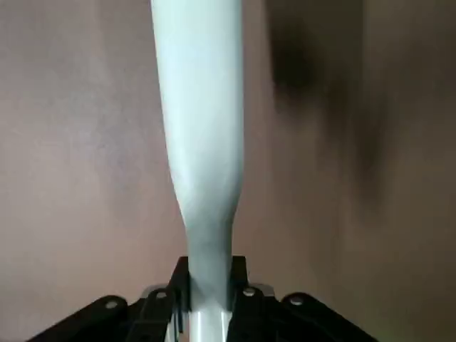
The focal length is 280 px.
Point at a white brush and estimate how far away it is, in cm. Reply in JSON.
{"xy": [202, 107], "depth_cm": 10.5}
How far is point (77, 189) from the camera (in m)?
0.311
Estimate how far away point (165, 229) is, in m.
0.323
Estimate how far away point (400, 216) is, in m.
0.285
